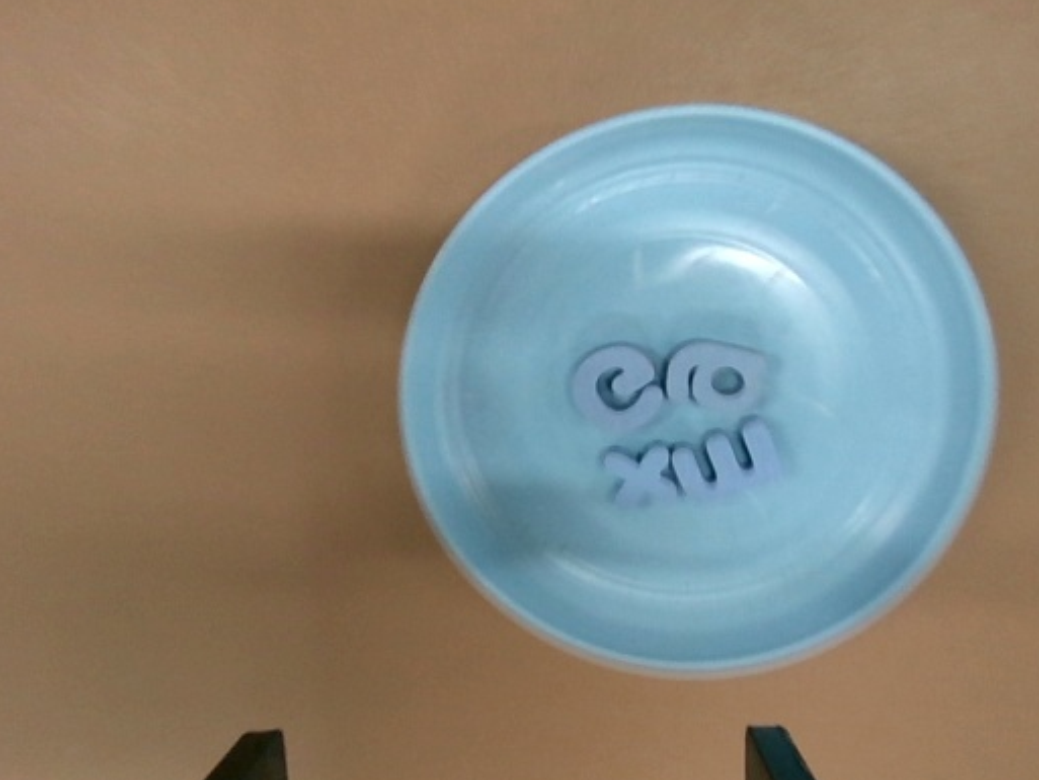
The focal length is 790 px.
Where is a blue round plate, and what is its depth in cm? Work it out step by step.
Pixel: (699, 357)
Endpoints: (402, 388), (995, 388)
Size in pixels = 995 - 402 = 593 px
True size ≈ 19.7 cm
Depth = focal length * true size / size in pixels = 790 * 19.7 / 593 = 26.2 cm
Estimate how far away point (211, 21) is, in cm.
26.7
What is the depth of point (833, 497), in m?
0.29
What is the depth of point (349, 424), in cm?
30.9
